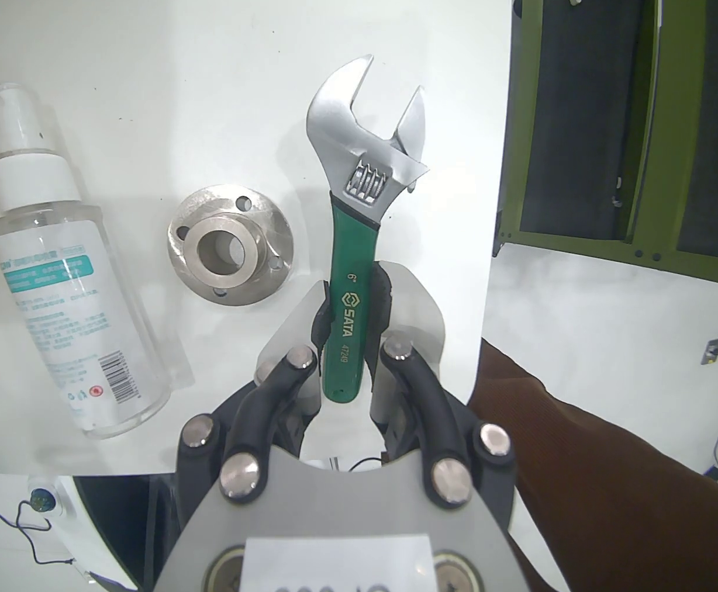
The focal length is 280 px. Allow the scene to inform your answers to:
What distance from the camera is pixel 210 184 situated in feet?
0.410

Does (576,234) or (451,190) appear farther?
(576,234)

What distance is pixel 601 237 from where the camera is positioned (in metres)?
0.724

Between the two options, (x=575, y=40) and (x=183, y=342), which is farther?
(x=575, y=40)

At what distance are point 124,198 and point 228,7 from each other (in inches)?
3.76

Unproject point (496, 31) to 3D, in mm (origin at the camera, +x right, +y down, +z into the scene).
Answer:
(66, -126, 122)

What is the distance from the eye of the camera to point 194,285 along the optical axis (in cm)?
13.2

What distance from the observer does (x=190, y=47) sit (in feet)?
0.352

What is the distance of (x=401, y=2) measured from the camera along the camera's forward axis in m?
0.113

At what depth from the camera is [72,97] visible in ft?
0.343

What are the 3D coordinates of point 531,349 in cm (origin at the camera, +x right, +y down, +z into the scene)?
(60.8, 19.0, 99.8)

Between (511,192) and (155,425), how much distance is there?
78.9 cm

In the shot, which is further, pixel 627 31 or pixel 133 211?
pixel 627 31

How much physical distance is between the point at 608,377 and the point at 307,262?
4.749 ft

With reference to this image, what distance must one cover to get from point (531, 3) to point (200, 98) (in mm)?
823

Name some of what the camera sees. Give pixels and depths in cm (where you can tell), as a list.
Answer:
- clear spray bottle [64, 293]
- green rack [632, 133]: 65.5 cm
- metal flange [230, 245]
- adjustable wrench [363, 157]: 9.9 cm

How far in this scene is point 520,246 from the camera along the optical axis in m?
0.889

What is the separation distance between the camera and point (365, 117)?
0.126 metres
